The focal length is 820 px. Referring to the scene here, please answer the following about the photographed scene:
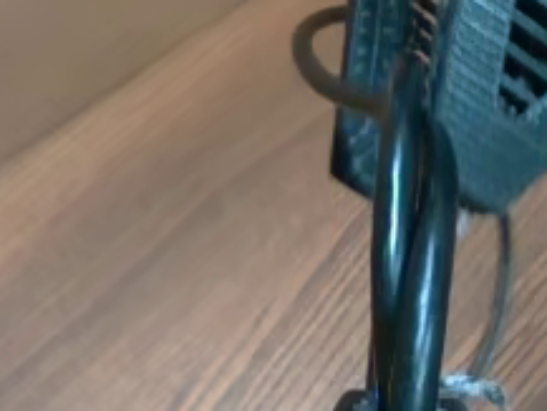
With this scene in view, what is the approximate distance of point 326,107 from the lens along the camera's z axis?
66.4 cm

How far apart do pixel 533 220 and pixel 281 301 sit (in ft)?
0.597

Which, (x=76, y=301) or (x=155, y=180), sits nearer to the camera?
(x=76, y=301)

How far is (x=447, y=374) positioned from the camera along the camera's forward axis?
488 millimetres

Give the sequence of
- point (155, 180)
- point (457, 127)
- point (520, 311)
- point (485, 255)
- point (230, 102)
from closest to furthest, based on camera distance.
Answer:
point (457, 127) → point (520, 311) → point (485, 255) → point (155, 180) → point (230, 102)

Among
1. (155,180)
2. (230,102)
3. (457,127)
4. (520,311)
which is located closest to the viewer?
(457,127)

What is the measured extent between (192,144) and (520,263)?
272 mm

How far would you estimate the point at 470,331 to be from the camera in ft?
1.662

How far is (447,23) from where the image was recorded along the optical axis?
4.70 inches

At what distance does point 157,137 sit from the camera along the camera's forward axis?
67.0cm

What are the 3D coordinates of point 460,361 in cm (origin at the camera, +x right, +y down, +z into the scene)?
(11.4, 9.5, 49.4)

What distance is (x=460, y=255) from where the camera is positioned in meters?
0.546

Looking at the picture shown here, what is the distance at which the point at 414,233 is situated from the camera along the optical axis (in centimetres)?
9.4

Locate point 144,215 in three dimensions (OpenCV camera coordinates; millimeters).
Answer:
(-88, 6, 615)

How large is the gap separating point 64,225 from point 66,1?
172mm

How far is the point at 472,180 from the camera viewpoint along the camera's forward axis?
0.122 m

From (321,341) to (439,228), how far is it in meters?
0.435

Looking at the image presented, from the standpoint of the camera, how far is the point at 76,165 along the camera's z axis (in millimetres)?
663

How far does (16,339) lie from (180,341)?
106 mm

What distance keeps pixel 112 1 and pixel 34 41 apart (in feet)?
0.234

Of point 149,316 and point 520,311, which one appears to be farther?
point 149,316

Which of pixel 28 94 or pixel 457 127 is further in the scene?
pixel 28 94

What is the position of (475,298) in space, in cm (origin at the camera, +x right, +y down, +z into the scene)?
(13.1, 6.0, 52.1)
